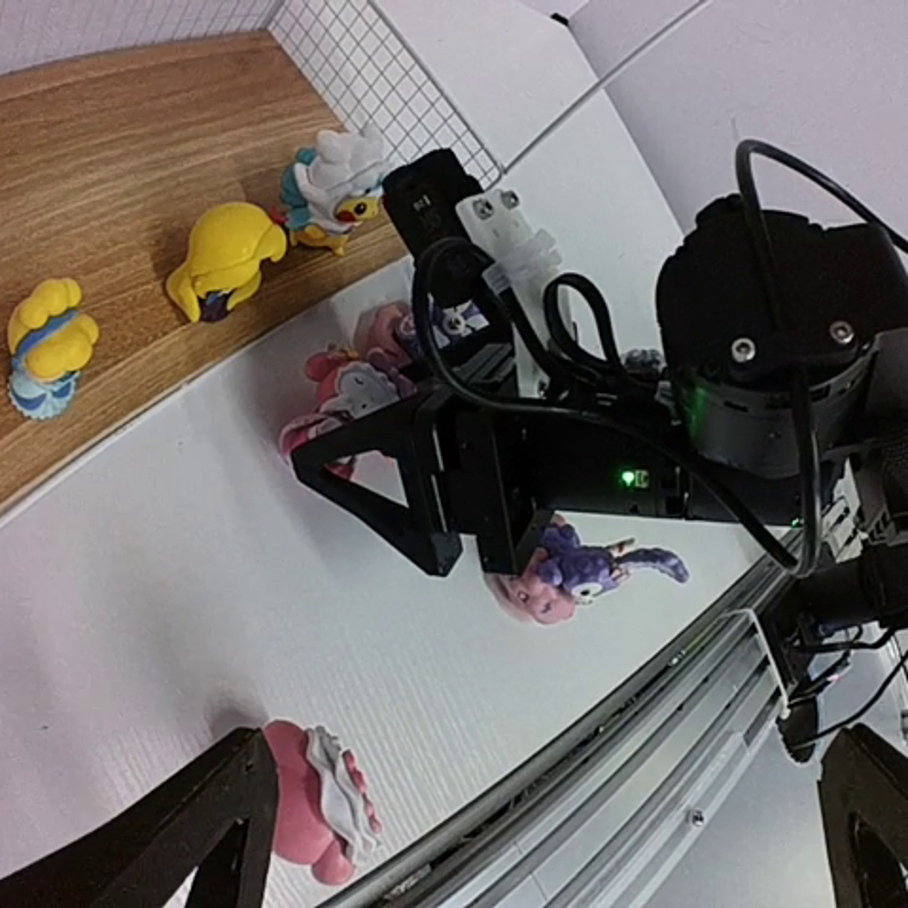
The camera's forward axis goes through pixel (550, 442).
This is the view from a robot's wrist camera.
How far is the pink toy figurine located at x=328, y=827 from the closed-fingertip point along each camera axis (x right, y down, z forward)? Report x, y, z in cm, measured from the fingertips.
(-6.9, 6.6, 7.5)

